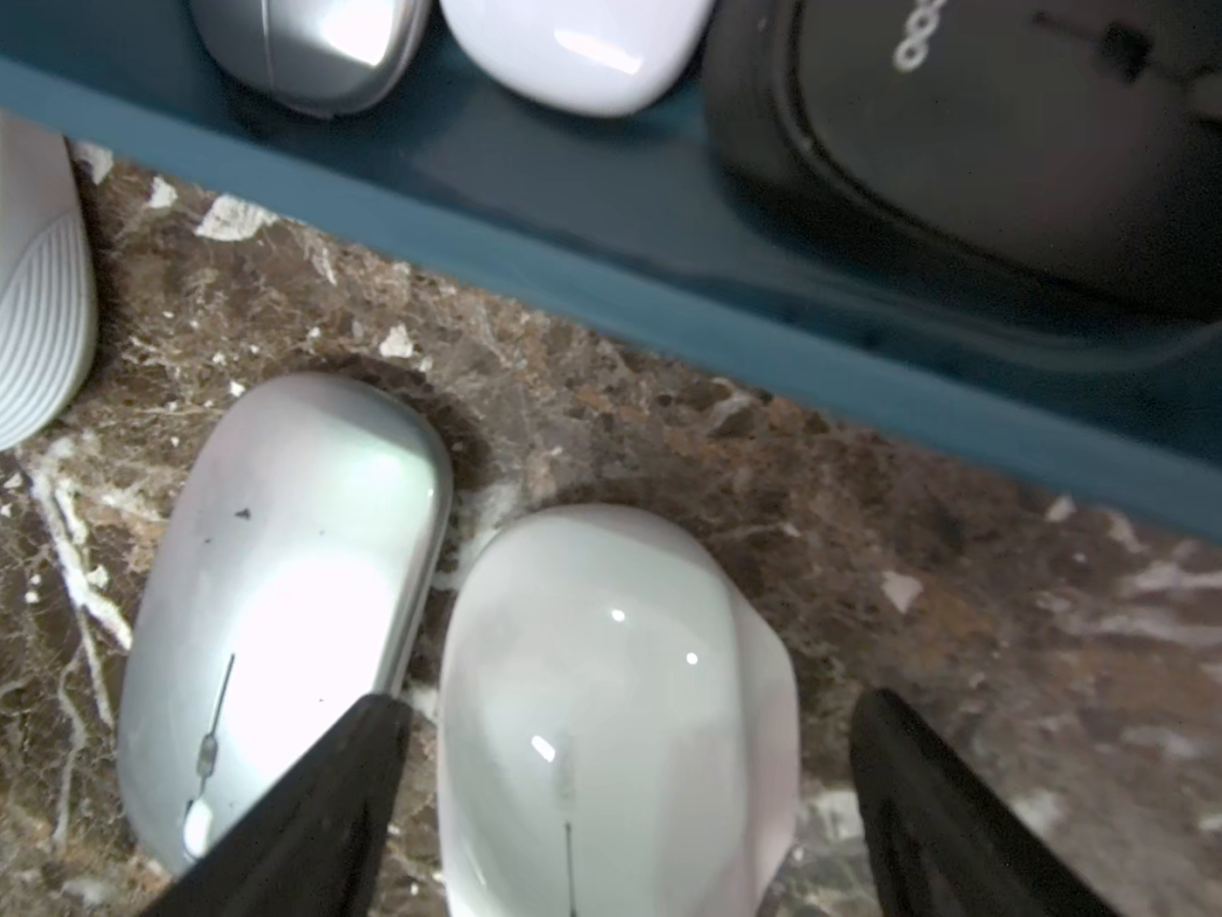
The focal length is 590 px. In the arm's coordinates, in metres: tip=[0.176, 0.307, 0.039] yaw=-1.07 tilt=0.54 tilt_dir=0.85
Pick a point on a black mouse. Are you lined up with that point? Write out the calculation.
Black mouse: at (1057, 77)
Spot straight below the gripper: (623, 724)
Gap right in the picture ≈ 0.061 m
Gap up in the picture ≈ 0.090 m
Picture right, in the arm's axes = (cos(yaw), sin(yaw)) = (cos(-1.07), sin(-1.07)) = (0.480, -0.877)
Picture up, in the arm's axes = (-sin(yaw), cos(yaw)) = (0.877, 0.480)
Move = gap right × picture right + gap up × picture up = 0.061 × (0.480, -0.877) + 0.090 × (0.877, 0.480) = (0.108, -0.010) m
New position = tip + move = (0.176, 0.307) + (0.108, -0.010) = (0.284, 0.297) m
Length of the move = √(0.108² + (-0.010)²) = 0.108 m
Lined up (within 0.02 m)? 0.108 ≥ 0.02, so no
